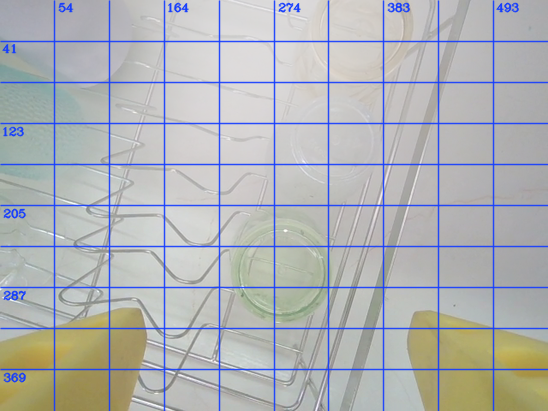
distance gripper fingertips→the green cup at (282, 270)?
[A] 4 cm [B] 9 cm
B
